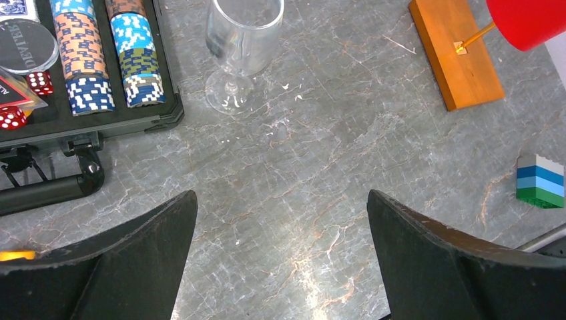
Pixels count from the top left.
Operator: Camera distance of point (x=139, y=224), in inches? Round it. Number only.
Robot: 4
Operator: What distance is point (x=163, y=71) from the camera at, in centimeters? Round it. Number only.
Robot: 33
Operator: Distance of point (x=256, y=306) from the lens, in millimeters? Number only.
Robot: 352
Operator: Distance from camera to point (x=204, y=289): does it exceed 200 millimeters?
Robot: Yes.
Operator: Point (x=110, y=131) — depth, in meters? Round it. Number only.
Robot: 0.31
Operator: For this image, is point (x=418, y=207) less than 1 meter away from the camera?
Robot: Yes.
